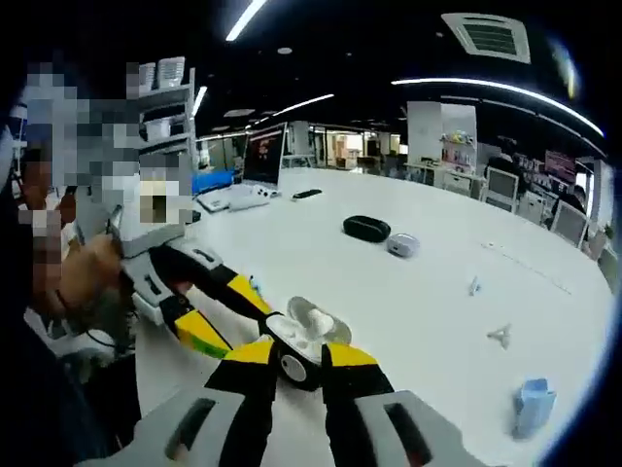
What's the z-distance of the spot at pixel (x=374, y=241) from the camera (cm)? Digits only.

34.3

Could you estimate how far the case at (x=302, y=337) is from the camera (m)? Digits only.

0.135

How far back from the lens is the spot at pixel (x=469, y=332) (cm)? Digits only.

14.8

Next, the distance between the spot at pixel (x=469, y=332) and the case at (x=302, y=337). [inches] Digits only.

7.0

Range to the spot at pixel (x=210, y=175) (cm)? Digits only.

101.5

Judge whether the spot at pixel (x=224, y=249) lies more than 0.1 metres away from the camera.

Yes.

